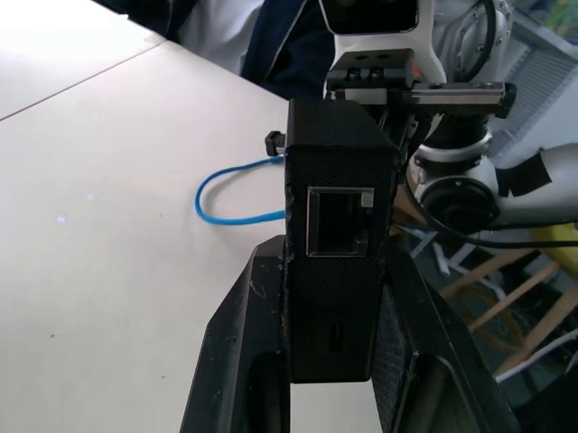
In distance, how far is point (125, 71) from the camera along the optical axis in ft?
1.58

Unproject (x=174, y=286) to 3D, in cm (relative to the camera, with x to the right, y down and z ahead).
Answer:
(-8.6, 5.2, 26.9)

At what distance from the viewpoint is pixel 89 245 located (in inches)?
10.24

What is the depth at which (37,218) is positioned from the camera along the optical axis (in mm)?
257

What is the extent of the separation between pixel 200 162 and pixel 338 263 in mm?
350

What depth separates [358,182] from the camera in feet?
0.23

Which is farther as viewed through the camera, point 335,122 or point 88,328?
point 88,328

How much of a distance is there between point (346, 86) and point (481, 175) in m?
0.19

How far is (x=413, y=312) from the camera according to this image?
0.217 ft

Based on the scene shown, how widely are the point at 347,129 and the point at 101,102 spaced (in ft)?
1.35

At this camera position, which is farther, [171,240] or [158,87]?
[158,87]

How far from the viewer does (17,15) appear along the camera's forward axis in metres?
0.46

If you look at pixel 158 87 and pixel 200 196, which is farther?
pixel 158 87

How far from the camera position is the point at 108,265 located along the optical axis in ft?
0.84

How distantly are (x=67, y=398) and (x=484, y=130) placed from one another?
327mm

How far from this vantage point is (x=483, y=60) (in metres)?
0.24

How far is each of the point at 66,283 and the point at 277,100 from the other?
529mm

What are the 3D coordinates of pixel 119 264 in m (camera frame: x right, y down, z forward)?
(-0.124, 0.035, 0.260)

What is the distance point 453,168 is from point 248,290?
0.874 feet

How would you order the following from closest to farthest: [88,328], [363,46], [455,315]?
1. [455,315]
2. [363,46]
3. [88,328]

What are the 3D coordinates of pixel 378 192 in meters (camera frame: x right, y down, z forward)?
(0.018, -0.005, 0.071)

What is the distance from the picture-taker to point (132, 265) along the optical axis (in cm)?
26.5

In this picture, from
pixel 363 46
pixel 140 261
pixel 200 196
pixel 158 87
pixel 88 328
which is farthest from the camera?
pixel 158 87
